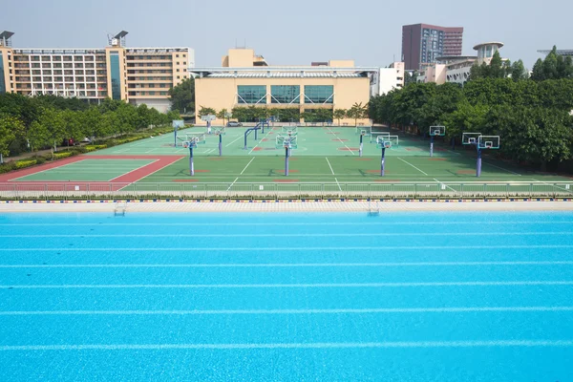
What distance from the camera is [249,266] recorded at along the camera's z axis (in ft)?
54.5

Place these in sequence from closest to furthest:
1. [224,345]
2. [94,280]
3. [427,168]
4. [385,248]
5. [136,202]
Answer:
[224,345]
[94,280]
[385,248]
[136,202]
[427,168]

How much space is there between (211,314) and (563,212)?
18.6 metres

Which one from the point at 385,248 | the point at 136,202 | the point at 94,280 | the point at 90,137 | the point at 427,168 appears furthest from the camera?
the point at 90,137

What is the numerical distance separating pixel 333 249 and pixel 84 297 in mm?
8611

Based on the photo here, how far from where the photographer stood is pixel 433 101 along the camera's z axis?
179ft

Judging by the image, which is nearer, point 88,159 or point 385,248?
point 385,248

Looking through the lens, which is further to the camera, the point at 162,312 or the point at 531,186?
the point at 531,186

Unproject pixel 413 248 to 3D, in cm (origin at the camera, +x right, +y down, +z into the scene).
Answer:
(471, 214, 1848)

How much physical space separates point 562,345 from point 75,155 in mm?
44445

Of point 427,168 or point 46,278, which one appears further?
point 427,168

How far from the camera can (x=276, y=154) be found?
153 ft

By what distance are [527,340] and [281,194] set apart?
16103mm

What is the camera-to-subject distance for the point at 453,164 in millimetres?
39938

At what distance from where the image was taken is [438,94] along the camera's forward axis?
59.8m

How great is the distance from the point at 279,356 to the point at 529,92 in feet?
162

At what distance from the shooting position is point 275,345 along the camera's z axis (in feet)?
37.7

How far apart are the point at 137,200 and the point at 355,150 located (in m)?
29.5

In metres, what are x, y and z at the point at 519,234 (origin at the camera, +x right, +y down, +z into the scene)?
(9.45, 1.76, 20.23)

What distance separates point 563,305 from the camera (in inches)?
535

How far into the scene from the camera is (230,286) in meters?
14.9

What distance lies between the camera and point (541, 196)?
1018 inches

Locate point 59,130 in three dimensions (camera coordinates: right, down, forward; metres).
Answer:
(-19.87, -5.31, 43.81)
